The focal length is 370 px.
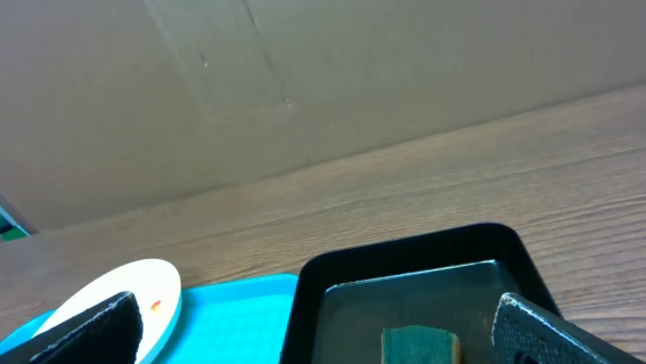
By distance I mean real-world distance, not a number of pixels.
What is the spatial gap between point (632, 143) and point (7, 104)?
97.9cm

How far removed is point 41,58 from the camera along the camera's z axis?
61.5 centimetres

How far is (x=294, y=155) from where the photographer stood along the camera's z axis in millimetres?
651

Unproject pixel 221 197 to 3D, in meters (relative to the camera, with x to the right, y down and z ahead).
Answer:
(-0.183, 0.028, 0.664)

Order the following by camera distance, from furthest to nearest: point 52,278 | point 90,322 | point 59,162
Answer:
point 59,162, point 52,278, point 90,322

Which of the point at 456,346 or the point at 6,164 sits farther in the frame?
the point at 6,164

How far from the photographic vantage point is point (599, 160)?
407 millimetres

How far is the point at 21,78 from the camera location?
2.102 ft

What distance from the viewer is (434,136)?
597 millimetres

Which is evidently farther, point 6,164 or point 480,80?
point 6,164

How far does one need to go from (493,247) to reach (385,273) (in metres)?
0.10

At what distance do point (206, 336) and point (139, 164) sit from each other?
0.46 meters

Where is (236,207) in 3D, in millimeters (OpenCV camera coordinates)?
(-144, 41, 612)

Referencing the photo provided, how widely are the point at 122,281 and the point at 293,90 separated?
36.2 cm

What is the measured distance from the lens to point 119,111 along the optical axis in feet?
2.13

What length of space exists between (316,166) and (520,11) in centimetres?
37.5

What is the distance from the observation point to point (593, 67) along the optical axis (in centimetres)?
51.6

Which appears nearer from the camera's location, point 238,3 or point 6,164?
point 238,3

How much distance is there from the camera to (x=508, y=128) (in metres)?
0.54

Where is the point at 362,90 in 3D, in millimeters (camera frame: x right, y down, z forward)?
(62, -142, 575)

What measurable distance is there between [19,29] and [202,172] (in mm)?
375

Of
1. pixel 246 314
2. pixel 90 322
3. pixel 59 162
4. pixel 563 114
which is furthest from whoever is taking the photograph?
pixel 59 162

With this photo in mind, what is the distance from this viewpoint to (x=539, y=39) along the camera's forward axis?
50.6cm
